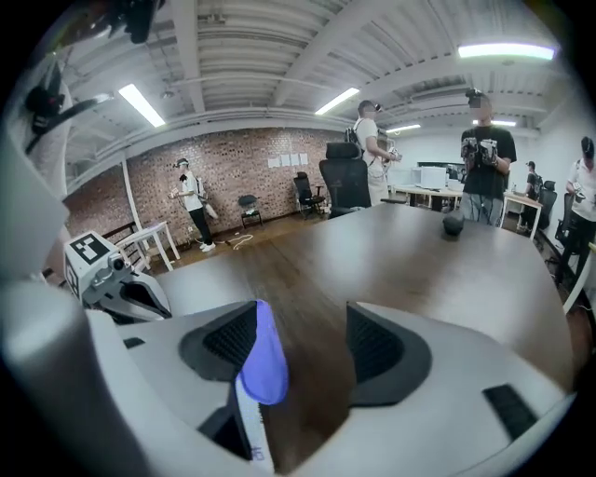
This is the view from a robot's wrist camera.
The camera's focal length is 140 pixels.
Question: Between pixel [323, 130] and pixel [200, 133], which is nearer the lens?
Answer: pixel [200, 133]

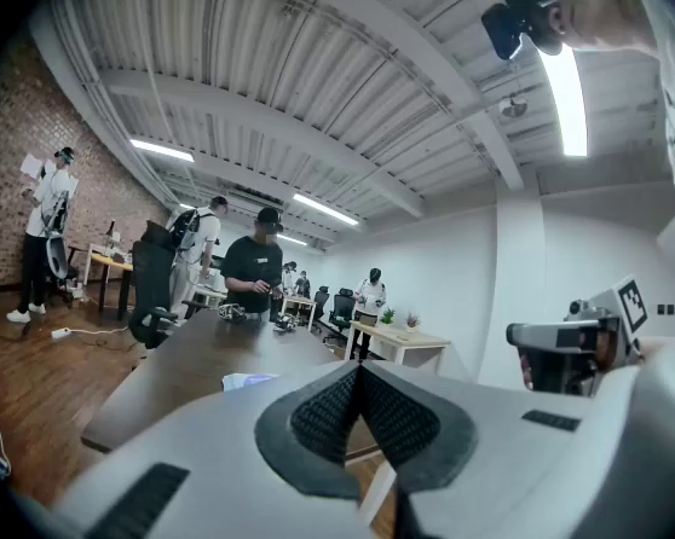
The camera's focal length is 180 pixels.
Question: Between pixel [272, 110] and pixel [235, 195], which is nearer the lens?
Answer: pixel [272, 110]

